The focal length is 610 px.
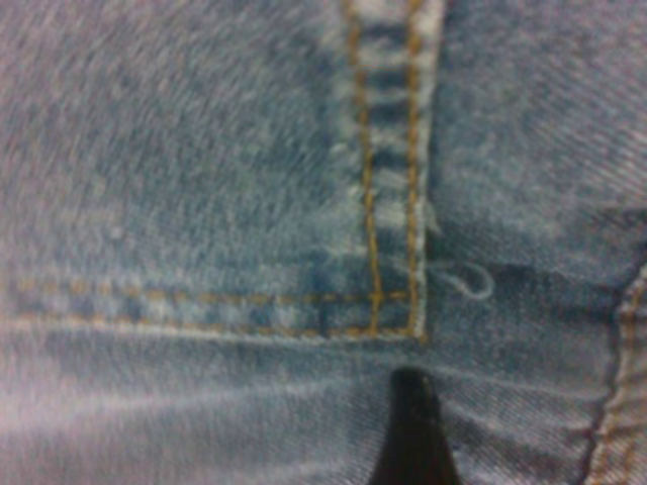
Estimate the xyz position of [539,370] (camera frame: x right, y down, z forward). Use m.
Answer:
(0.038, 0.021, 0.106)

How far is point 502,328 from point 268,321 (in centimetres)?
4.0

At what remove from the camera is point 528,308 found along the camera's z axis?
0.345 ft

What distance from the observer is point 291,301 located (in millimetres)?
107

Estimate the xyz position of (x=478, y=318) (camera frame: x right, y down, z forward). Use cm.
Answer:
(2.8, 1.2, 10.6)

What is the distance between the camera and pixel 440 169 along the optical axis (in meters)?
0.098

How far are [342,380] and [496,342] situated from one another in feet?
0.092

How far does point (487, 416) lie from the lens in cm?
10.9

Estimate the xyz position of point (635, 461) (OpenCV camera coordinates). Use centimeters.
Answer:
(5.7, 3.8, 11.2)

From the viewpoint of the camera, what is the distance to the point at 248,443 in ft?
0.382

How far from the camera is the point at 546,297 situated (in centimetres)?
10.5

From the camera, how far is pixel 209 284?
0.108 m

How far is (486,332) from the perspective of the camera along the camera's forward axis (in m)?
0.106

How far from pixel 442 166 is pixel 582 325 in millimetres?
37

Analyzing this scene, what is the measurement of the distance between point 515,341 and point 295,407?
0.041 meters

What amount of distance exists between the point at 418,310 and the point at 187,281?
41 mm

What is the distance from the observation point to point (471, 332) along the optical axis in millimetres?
106

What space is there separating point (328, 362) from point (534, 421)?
3.7 cm
